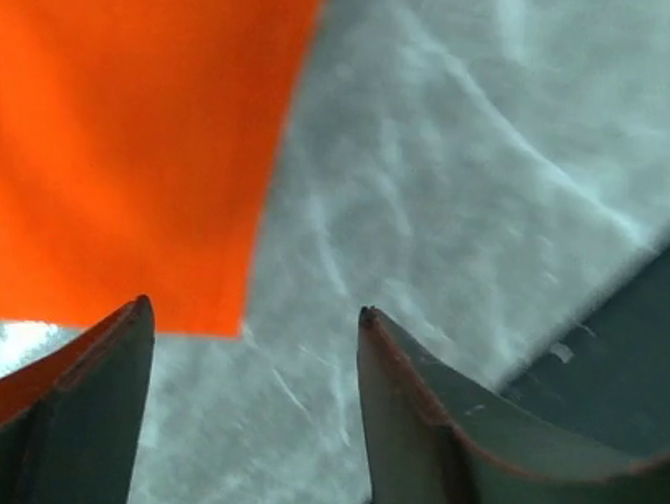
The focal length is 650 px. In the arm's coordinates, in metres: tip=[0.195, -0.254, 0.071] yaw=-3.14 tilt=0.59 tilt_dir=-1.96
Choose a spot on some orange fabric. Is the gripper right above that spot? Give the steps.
Orange fabric: at (27, 47)
Going straight down, the gripper lands at: (214, 232)
Gap right in the picture ≈ -0.051 m
Gap up in the picture ≈ 0.058 m
Picture right, in the arm's axes = (cos(yaw), sin(yaw)) = (cos(-3.14), sin(-3.14)) = (-1.000, -0.002)
Picture up, in the arm's axes = (-sin(yaw), cos(yaw)) = (0.002, -1.000)
Move = gap right * picture right + gap up * picture up = -0.051 * (-1.000, -0.002) + 0.058 * (0.002, -1.000) = (0.051, -0.058) m
Target = tip + move = (0.195, -0.254) + (0.051, -0.058) = (0.246, -0.312) m
Distance to move = sqrt(0.051^2 + (-0.058)^2) = 0.077 m
Lined up (within 0.02 m)? 0.077 >= 0.02, so no
